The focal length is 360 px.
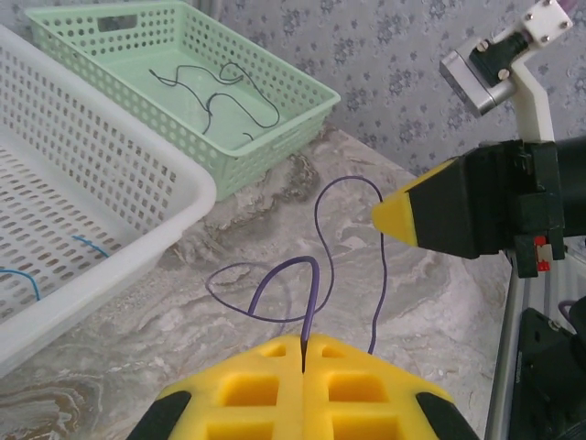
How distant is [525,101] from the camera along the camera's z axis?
7.42 inches

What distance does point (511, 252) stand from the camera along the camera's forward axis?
0.193 metres

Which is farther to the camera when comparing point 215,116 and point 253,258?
point 215,116

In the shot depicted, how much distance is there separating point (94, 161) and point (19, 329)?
20.6 centimetres

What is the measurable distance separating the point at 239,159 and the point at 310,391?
344 millimetres

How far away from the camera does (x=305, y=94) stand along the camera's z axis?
1.822 ft

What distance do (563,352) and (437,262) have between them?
163 millimetres

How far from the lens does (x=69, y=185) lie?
0.360 m

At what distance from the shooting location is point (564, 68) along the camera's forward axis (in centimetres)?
49.4

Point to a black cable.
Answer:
[260, 108]

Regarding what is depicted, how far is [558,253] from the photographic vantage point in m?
0.175

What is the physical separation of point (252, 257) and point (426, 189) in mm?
221

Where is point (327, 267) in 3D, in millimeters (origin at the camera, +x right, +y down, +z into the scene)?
(34, 53, 407)

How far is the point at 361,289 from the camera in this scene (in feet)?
1.316

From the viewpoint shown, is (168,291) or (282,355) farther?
(168,291)

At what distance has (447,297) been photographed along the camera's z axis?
434 millimetres

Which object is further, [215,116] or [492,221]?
[215,116]

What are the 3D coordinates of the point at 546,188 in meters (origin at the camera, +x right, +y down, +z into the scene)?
(0.119, -0.015, 0.170)
